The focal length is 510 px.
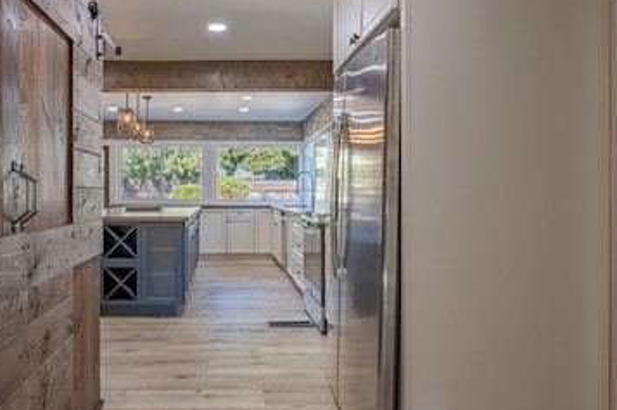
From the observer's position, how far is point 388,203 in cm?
206

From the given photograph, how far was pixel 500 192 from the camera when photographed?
6.78 feet

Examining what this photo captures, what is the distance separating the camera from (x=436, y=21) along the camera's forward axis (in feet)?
6.57

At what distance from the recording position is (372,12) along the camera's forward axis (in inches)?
91.1

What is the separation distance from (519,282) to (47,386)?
1816mm

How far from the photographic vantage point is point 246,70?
5.09 m

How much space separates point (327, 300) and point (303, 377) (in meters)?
0.82

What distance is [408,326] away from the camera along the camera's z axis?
6.65ft

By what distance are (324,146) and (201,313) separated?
300cm

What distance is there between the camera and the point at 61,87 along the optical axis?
1.95m

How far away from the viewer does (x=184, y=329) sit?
13.7 feet

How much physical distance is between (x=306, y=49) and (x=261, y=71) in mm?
578

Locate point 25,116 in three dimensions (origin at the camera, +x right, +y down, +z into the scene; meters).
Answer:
(-0.95, -0.30, 1.56)

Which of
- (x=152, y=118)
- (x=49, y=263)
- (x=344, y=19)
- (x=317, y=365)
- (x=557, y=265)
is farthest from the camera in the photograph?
(x=152, y=118)

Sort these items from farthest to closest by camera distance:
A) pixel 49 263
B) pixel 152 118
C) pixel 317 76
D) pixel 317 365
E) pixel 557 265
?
pixel 152 118, pixel 317 76, pixel 317 365, pixel 557 265, pixel 49 263

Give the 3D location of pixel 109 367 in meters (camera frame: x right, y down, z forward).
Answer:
(-1.32, 1.08, 3.21)

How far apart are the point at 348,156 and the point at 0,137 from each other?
162 centimetres

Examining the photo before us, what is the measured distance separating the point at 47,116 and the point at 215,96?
14.0ft

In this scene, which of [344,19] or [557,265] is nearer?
[557,265]

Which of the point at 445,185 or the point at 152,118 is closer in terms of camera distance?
the point at 445,185

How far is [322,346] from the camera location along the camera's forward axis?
12.7ft

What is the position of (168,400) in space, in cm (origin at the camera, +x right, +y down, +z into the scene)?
(-80, 110, 278)

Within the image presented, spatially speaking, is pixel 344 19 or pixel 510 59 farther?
pixel 344 19
